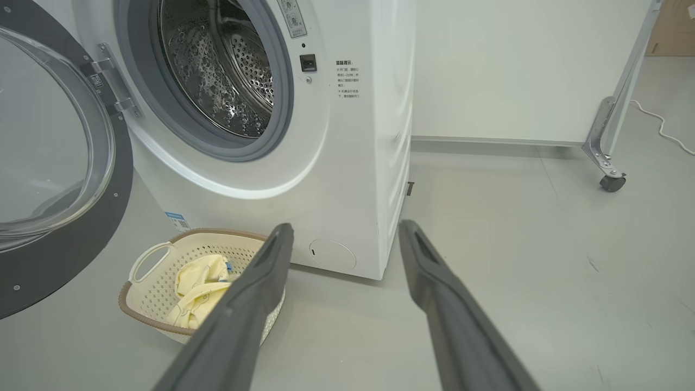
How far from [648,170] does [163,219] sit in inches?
64.05

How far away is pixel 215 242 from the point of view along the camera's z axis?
63.3cm

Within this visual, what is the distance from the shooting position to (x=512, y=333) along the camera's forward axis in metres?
0.499

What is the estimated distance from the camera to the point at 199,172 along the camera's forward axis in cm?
58.1

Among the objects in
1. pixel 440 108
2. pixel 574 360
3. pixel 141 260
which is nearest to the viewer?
pixel 574 360

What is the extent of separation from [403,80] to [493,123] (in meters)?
0.572

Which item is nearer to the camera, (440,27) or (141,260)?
(141,260)

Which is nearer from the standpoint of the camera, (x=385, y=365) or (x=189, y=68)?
(x=385, y=365)

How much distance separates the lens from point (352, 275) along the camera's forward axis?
607mm

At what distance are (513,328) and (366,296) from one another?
288 mm

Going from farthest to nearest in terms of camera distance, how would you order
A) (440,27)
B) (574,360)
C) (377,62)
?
(440,27) > (574,360) > (377,62)

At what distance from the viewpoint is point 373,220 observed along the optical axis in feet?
1.577

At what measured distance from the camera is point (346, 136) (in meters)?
0.396

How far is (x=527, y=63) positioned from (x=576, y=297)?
671 mm

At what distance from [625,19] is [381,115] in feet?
2.776

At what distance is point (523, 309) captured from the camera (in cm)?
53.4

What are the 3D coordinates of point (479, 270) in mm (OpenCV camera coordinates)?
(308, 175, 619)

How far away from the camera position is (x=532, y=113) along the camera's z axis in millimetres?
887

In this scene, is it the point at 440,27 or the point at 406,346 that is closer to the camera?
the point at 406,346

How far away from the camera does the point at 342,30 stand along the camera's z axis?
313 millimetres

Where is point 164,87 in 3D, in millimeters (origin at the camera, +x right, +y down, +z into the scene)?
(-336, -199, 501)

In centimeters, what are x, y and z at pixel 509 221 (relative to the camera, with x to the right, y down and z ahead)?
(44.6, 7.5, 73.3)

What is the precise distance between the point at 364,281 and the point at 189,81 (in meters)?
0.564
